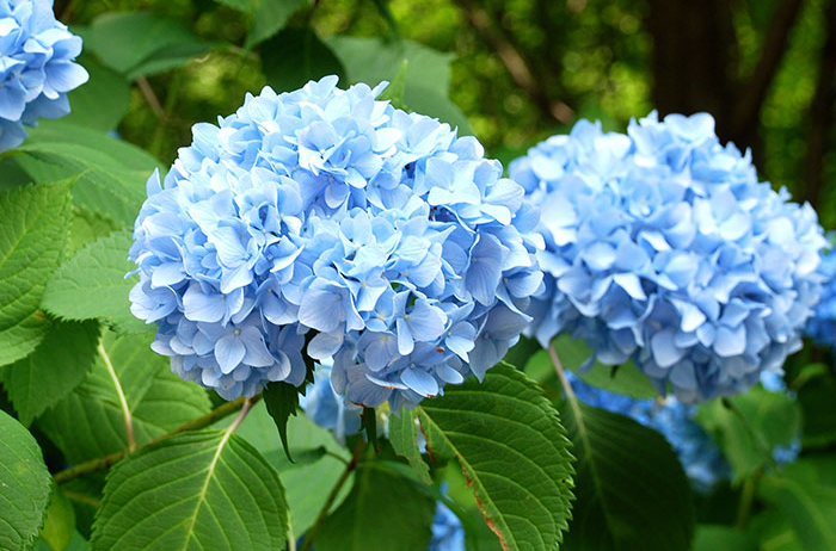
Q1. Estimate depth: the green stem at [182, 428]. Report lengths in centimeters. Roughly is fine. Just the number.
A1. 64

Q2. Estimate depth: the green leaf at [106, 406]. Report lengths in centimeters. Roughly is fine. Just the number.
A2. 71

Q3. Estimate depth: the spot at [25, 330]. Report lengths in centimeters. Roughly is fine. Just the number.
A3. 60

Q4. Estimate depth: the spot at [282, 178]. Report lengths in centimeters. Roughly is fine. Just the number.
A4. 53

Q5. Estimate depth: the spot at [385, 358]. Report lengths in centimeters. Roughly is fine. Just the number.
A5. 52

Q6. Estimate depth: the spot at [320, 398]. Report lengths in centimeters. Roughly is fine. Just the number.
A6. 75

